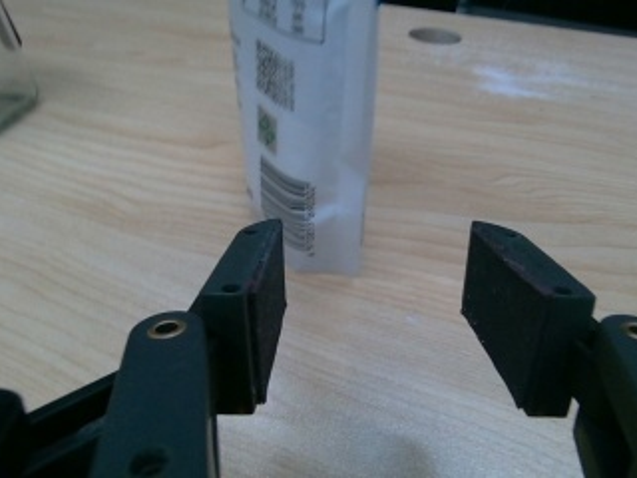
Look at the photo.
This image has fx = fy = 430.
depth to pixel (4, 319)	6.1 in.
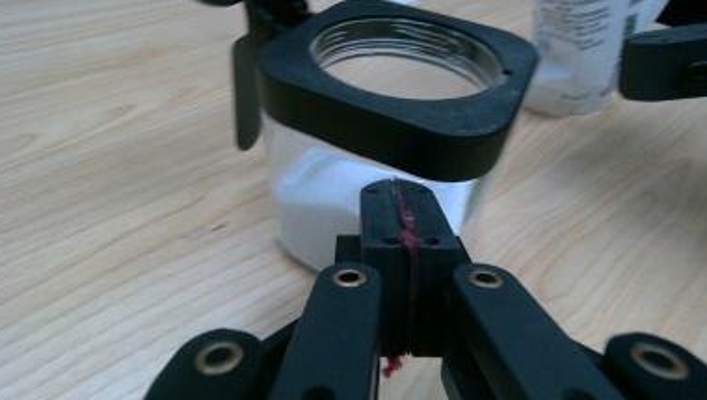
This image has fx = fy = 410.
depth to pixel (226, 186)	7.5 in.
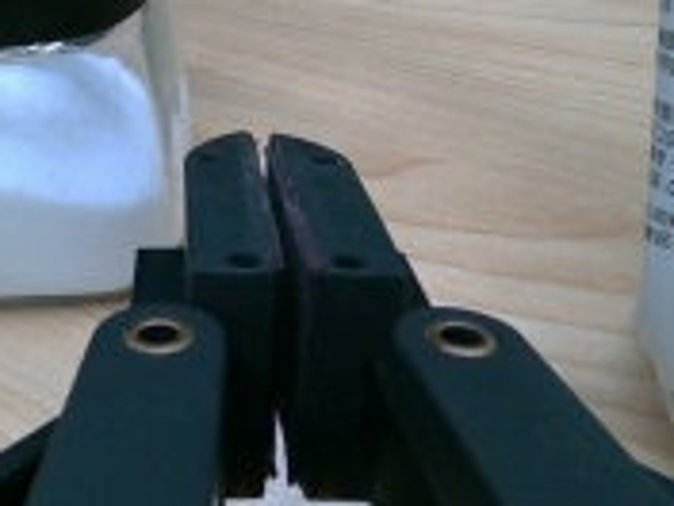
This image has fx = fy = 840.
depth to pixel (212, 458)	2.3 in.
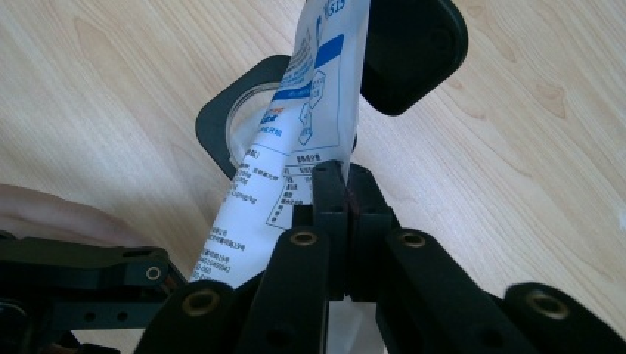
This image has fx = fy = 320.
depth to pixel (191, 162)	9.9 in.
